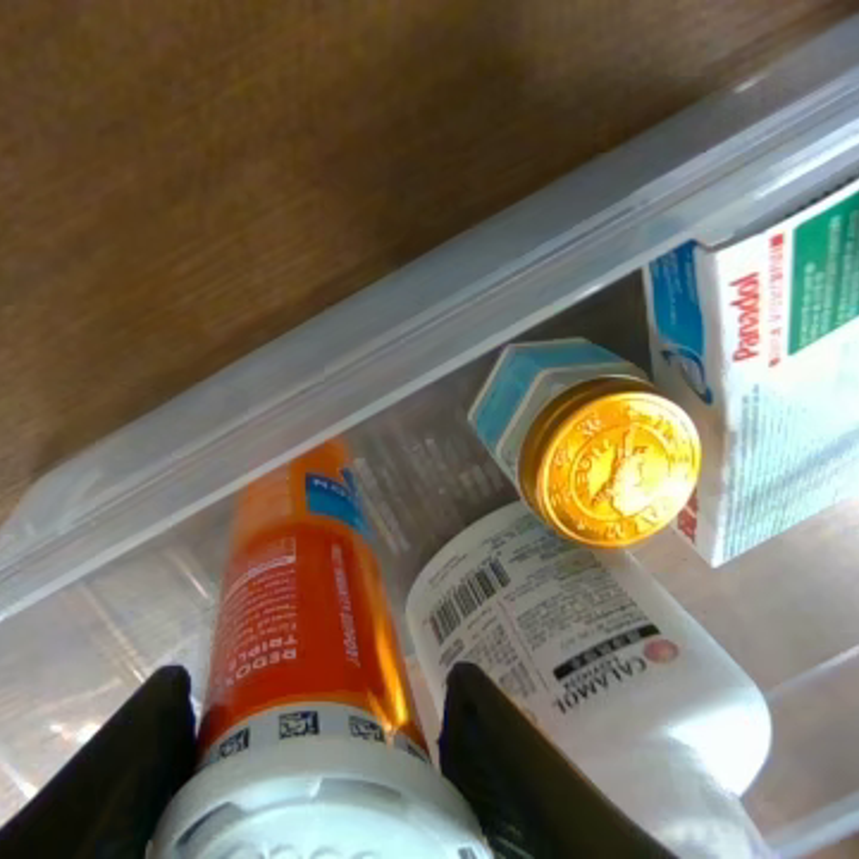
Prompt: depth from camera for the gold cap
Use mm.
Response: 169 mm.

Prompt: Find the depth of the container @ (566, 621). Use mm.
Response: 173 mm.

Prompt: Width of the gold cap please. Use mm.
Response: 37 mm.

